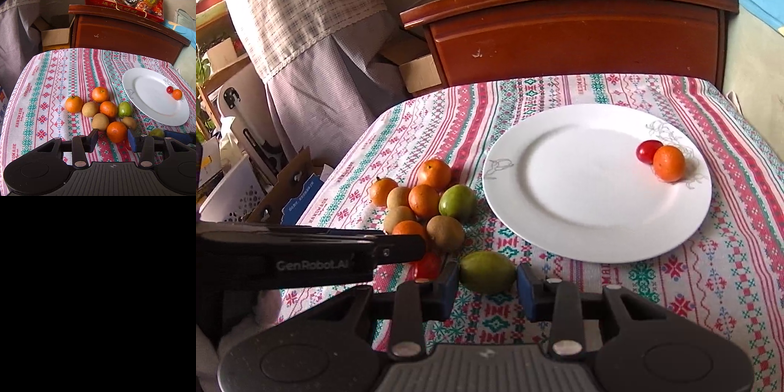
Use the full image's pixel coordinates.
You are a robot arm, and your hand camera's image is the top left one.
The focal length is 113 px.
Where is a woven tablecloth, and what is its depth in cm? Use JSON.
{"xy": [53, 90], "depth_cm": 21.0}
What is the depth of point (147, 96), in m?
0.26
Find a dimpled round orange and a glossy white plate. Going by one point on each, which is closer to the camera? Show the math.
Dimpled round orange: at (117, 132), depth ≈ 16.1 cm
Glossy white plate: at (151, 111), depth ≈ 22.4 cm
Compare the depths: 16.1 < 22.4
Answer: dimpled round orange
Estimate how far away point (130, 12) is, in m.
0.41
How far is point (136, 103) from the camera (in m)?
0.23
